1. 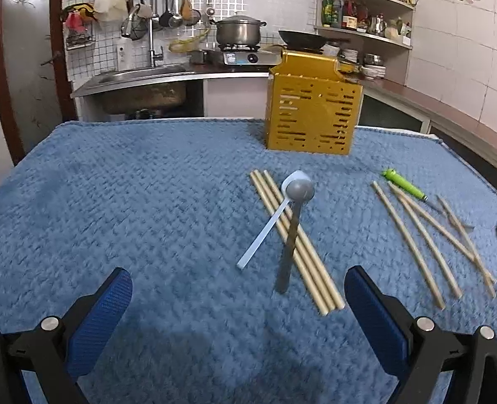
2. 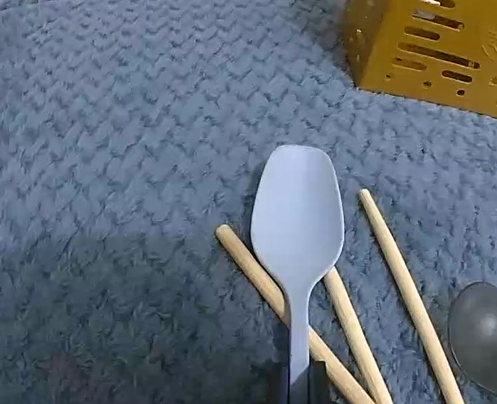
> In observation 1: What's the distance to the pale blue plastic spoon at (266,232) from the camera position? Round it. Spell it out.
twenty-six centimetres
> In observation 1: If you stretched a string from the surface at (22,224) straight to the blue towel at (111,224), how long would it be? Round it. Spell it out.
fourteen centimetres
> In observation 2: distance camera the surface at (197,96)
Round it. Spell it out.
twenty centimetres
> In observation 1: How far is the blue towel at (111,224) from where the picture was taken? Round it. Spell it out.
twenty-six centimetres
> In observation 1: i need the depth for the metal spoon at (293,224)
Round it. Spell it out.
twenty-eight centimetres
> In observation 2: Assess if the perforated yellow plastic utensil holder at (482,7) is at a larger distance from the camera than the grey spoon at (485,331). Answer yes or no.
yes
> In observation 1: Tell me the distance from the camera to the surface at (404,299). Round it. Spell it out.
twenty centimetres
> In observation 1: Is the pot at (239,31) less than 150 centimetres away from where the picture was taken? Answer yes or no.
yes
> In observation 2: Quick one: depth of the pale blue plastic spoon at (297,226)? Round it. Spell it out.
fifteen centimetres
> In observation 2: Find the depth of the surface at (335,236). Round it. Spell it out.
fifteen centimetres
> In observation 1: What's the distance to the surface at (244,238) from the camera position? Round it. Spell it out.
twenty-six centimetres
